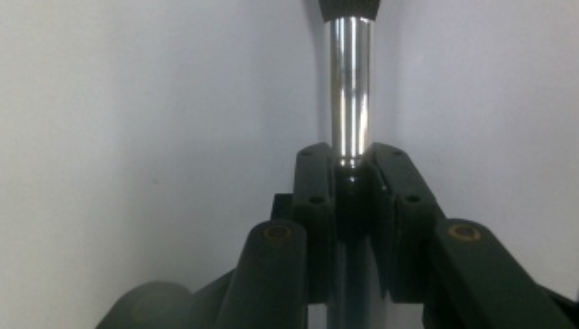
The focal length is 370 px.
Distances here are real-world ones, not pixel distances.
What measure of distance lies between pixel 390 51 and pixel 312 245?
0.07 m

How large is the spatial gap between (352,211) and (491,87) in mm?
59

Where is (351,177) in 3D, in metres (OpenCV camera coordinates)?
(0.015, 0.003, 0.088)

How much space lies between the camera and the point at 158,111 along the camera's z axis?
0.389ft

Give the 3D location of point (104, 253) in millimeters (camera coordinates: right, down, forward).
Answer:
(-58, 28, 122)

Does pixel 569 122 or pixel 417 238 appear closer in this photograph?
pixel 417 238

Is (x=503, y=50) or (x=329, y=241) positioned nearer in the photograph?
(x=329, y=241)

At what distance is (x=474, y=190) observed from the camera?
0.11m

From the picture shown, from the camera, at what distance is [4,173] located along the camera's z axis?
126 mm

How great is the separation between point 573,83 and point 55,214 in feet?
0.54

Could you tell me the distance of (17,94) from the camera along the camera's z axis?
125 millimetres

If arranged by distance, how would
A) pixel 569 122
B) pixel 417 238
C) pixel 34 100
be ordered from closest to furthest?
pixel 417 238, pixel 569 122, pixel 34 100

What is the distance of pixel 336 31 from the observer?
8.3cm

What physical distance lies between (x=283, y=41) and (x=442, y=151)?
59 mm

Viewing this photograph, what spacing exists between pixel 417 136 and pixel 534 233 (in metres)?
0.04

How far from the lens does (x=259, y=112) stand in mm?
114

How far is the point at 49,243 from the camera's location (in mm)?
124

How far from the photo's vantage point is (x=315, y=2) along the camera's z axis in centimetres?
11.1

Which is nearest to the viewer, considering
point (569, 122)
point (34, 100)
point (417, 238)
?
point (417, 238)

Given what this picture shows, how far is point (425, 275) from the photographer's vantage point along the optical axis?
0.07 meters

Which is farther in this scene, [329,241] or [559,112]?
[559,112]

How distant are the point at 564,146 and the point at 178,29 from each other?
12.3cm

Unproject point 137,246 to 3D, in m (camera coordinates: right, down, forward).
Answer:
(-0.047, 0.026, 0.120)
